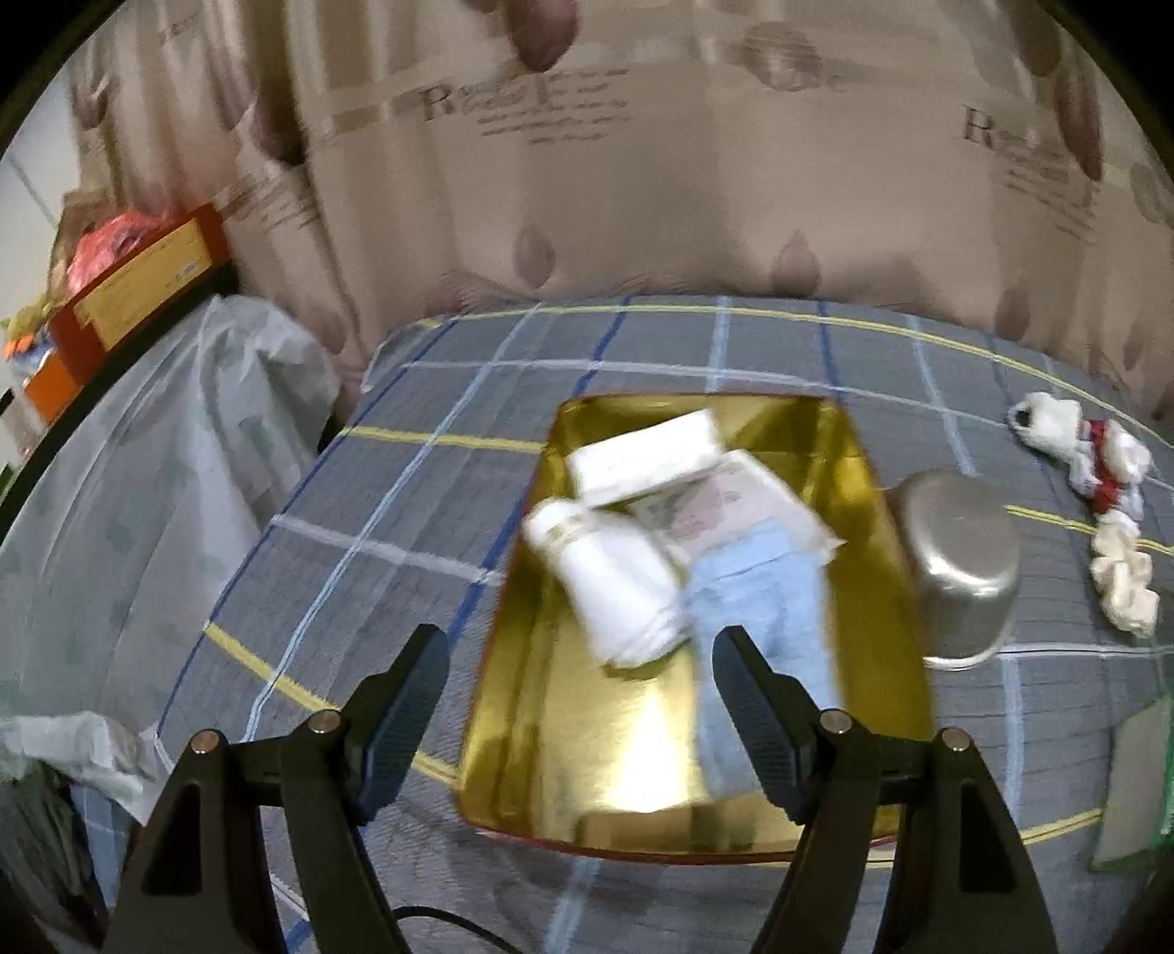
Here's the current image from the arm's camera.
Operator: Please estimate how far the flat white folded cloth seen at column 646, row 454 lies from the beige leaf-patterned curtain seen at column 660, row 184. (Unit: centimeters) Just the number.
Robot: 32.2
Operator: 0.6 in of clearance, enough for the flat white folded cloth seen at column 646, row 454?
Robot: Nope
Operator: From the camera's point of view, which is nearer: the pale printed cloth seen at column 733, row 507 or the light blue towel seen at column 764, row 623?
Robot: light blue towel
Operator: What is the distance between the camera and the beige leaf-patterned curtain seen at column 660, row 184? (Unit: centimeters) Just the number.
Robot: 34.6
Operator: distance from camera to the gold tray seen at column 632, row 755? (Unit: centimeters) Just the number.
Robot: 17.2
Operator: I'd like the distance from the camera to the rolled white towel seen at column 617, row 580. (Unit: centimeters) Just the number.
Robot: 18.3
